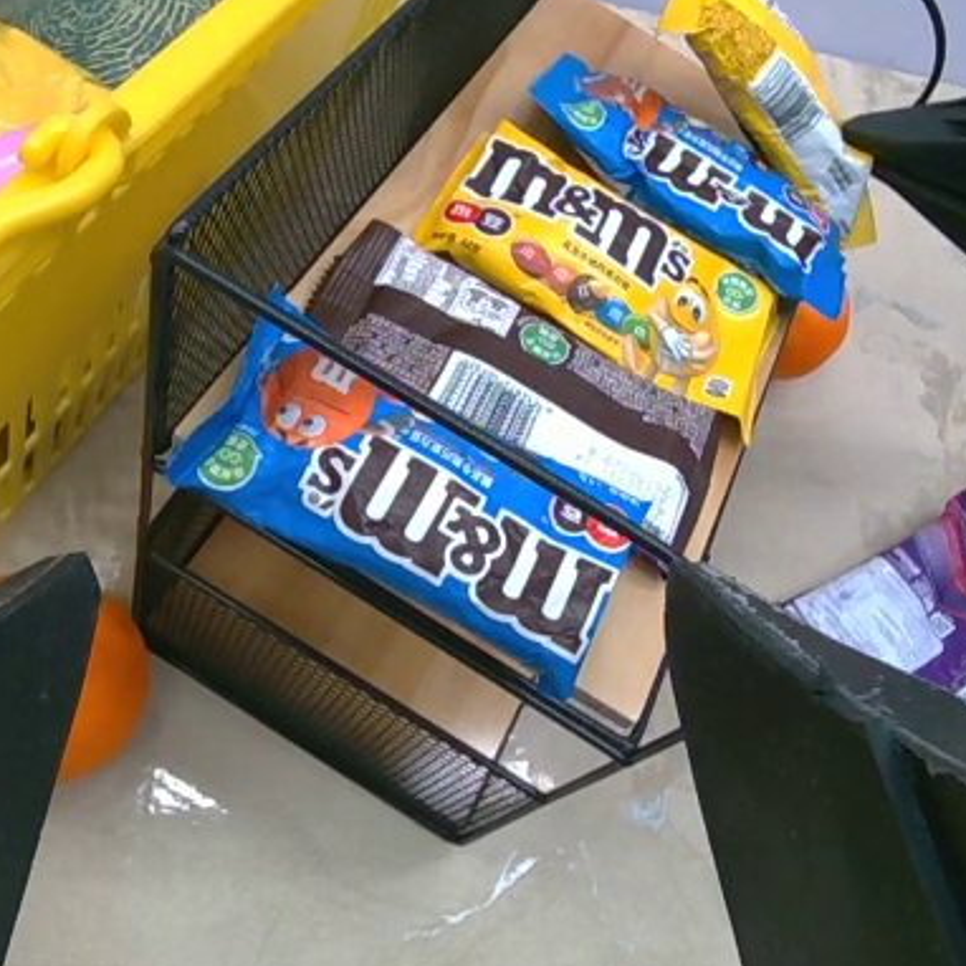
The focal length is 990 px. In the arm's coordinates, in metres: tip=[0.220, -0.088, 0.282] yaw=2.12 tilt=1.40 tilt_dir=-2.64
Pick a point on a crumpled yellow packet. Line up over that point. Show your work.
Crumpled yellow packet: at (757, 59)
Spot straight below the gripper: (197, 849)
Gap right in the picture ~ 0.143 m
Gap up in the picture ~ 0.232 m
Picture right, in the arm's axes = (cos(yaw), sin(yaw)) = (cos(2.12), sin(2.12)) = (-0.522, 0.853)
Picture up, in the arm's axes = (-sin(yaw), cos(yaw)) = (-0.853, -0.522)
Move = gap right * picture right + gap up * picture up = 0.143 * (-0.522, 0.853) + 0.232 * (-0.853, -0.522) = (-0.273, 0.001) m
Goal = tip + move = (0.220, -0.088) + (-0.273, 0.001) = (-0.053, -0.087) m
Length of the move = sqrt((-0.273)**2 + 0.001**2) = 0.273 m
Lined up to begin with (within 0.02 m)? 0.273 >= 0.02, so no
